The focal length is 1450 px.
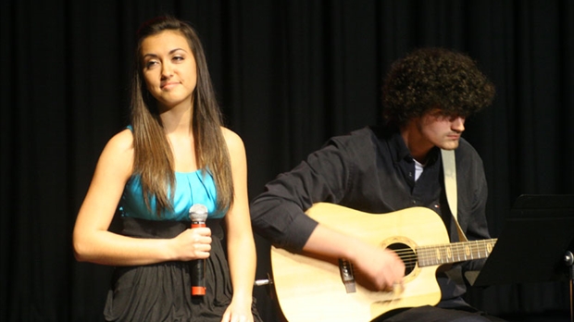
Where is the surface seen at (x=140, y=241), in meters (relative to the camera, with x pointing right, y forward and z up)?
(-0.52, 5.18, -0.29)

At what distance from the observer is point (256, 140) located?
29.7ft

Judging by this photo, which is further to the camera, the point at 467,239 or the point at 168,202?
the point at 467,239

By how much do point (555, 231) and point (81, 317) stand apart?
3.96 meters

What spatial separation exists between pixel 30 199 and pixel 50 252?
339mm

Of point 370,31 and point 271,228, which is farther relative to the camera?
point 370,31

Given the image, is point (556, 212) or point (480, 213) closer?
point (556, 212)

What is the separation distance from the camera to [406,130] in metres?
6.52

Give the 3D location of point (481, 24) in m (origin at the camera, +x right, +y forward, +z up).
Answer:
(1.34, 9.98, 0.94)

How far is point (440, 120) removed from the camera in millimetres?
6262

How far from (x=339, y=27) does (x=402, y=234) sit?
3.37 m

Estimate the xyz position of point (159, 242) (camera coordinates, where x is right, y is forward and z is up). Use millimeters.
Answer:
(-456, 5191, -294)

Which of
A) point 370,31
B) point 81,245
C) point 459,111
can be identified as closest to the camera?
point 81,245

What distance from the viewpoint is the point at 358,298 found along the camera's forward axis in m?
5.88

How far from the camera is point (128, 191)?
17.6 ft

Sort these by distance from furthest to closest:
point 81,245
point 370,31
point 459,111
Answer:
point 370,31 → point 459,111 → point 81,245

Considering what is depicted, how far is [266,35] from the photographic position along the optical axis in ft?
29.8

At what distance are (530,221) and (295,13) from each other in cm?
417

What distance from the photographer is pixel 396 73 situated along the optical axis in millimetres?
6766

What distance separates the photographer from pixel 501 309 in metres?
10.3

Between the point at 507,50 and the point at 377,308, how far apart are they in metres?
4.63

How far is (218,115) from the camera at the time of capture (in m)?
5.96

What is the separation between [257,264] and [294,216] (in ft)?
11.0
